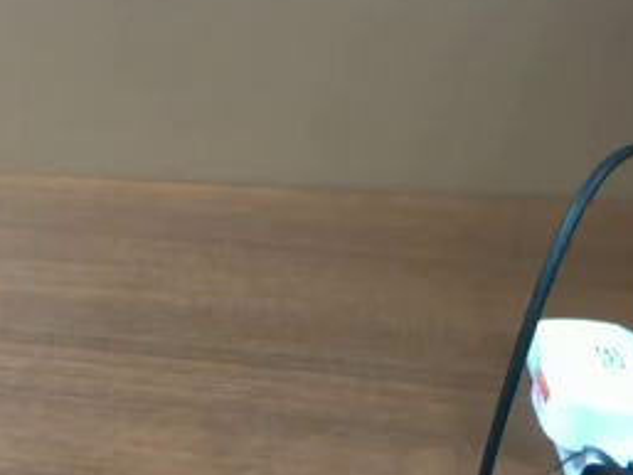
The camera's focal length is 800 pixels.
I'm checking: the spot at (621, 50) further than 0.2 m from the camera?
A: No B: Yes
B
Which one is less deep in the scene, the spot at (114, 276) or the spot at (454, 92)?
A: the spot at (114, 276) B: the spot at (454, 92)
A
Camera distance of the spot at (360, 242)?
A: 0.281 m B: 0.565 m
B
Could you check if the spot at (530, 75) is closer to the camera than 1.3 m?
A: No B: Yes
B
What distance is there between the spot at (360, 242) and the spot at (254, 89)?
A: 0.249 m B: 0.050 m C: 0.146 m D: 0.085 m
C
Can you tell how far the spot at (254, 89) is from the camera?
A: 0.609 m B: 0.222 m C: 0.367 m
A
